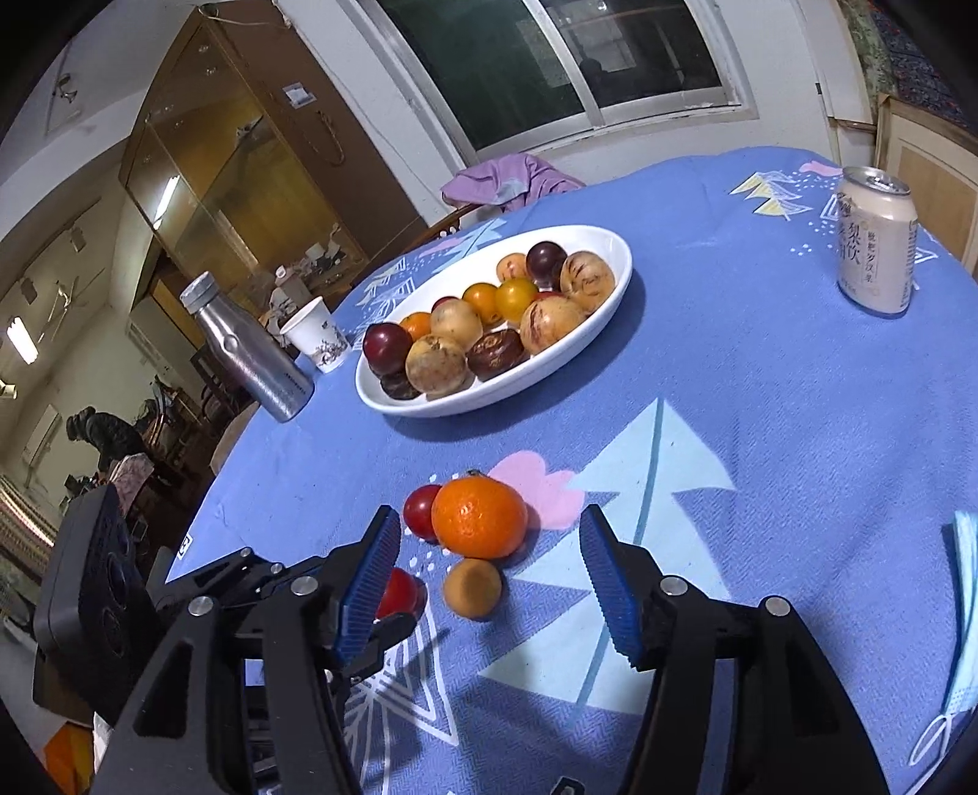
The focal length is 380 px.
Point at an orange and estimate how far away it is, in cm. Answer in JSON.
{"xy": [477, 514], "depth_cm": 16.0}
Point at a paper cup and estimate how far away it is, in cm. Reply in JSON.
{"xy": [310, 329], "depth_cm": 42.1}
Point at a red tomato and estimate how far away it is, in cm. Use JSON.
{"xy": [415, 512], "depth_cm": 19.4}
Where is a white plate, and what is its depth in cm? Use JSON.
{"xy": [606, 244], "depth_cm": 28.6}
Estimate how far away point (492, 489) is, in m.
0.167
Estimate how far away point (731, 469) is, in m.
0.151
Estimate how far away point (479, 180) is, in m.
1.010
